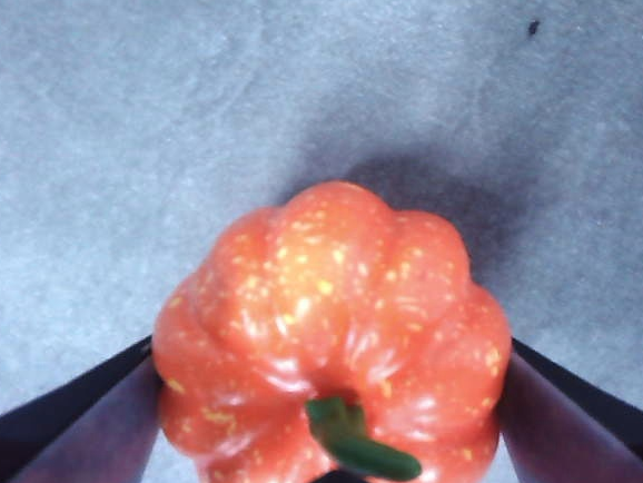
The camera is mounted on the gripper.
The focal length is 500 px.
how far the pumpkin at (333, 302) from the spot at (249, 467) Estimated: 1.4 inches.
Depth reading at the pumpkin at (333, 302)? About 3.7 inches.
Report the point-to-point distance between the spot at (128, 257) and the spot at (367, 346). 3.9 inches
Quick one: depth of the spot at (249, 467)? Its depth is about 3.8 inches.
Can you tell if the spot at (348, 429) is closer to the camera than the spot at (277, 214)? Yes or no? Yes
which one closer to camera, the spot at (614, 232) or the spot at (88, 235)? I'd say the spot at (614, 232).
